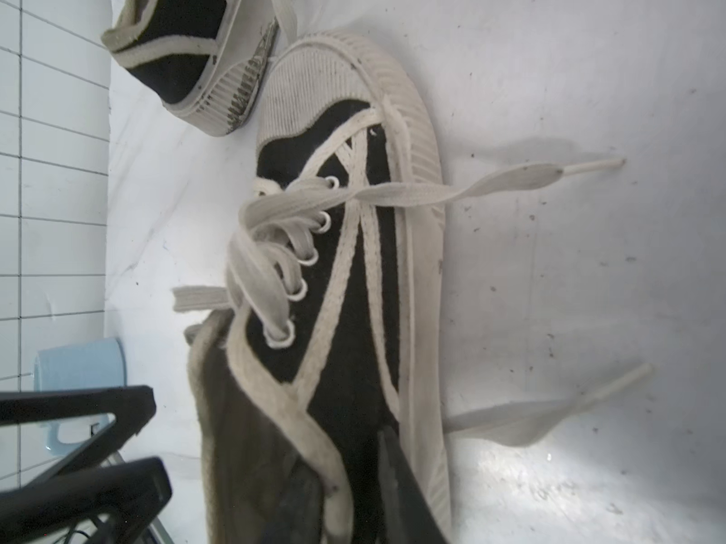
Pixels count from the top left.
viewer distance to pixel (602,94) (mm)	109
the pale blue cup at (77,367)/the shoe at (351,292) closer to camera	shoe
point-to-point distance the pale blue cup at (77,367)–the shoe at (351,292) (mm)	489
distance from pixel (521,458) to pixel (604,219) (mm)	89
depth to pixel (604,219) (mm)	108
